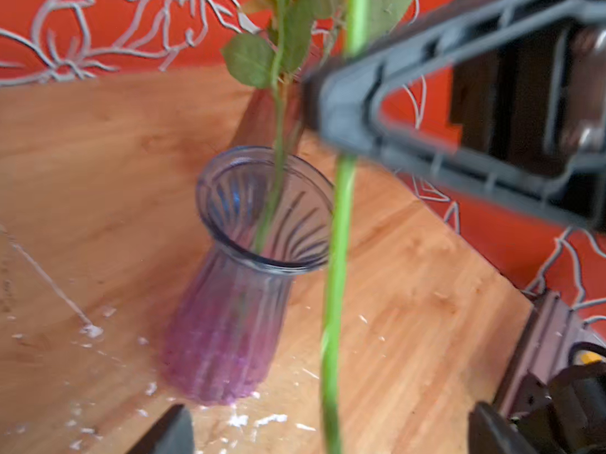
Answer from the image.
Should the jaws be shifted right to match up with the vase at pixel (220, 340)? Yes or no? no
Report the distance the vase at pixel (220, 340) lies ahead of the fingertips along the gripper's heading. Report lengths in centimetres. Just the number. 15.3
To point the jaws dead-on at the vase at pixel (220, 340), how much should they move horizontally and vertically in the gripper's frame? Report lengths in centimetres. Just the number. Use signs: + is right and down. -8.1, 12.7
